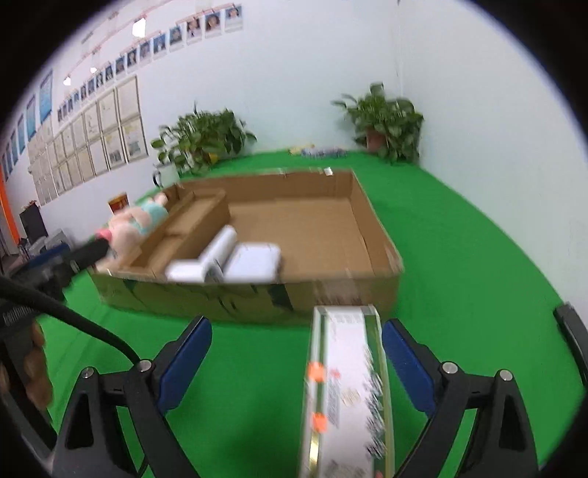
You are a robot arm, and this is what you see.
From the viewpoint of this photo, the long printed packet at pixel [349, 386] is 14.1 cm away.
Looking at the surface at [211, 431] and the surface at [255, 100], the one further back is the surface at [255, 100].
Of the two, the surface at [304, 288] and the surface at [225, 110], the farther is the surface at [225, 110].
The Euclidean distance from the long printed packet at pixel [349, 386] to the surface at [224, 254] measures 23.9 cm.
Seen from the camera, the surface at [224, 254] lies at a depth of 31.0 cm.
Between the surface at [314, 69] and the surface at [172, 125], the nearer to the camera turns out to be the surface at [314, 69].
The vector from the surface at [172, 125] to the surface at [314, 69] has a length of 93.7 cm.
